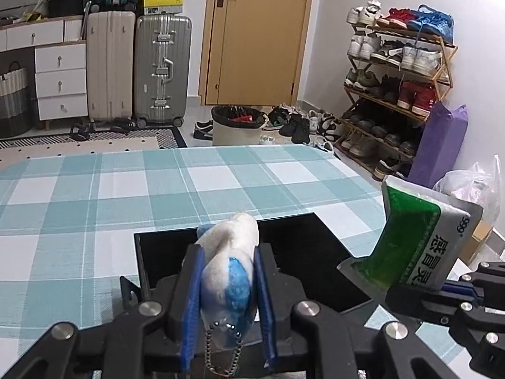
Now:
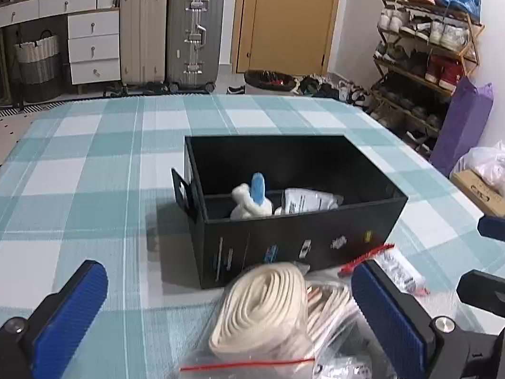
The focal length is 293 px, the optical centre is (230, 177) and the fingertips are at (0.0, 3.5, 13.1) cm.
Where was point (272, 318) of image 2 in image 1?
out of view
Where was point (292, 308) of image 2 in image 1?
out of view
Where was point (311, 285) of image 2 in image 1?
out of view
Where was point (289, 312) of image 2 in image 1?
out of view
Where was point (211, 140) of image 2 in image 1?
[163, 237]
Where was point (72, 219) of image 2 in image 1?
[28, 313]
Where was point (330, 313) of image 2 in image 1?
out of view
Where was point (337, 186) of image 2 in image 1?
[305, 267]
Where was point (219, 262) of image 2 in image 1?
out of view
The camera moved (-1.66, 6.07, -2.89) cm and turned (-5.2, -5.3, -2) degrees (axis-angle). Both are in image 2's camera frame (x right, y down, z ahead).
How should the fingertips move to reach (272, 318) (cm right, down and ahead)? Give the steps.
In image 1: out of view, so can't triangulate
Estimated depth ≈ 14.9 cm
Right of the camera ≈ 2.4 cm
Down from the camera ≈ 7.9 cm
Offset = (right, down, depth) - fingertips = (2.4, 7.9, 14.9) - (0.0, 3.5, 13.1) = (2.4, 4.4, 1.8) cm
Is that point where the fingertips would close? no
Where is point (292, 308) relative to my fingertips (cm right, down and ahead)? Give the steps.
In image 1: out of view, so can't triangulate
Estimated depth ≈ 15.6 cm
Right of the camera ≈ 3.6 cm
Down from the camera ≈ 7.7 cm
Offset = (right, down, depth) - fingertips = (3.6, 7.7, 15.6) - (0.0, 3.5, 13.1) = (3.6, 4.2, 2.5) cm
Is that point where the fingertips would close? no
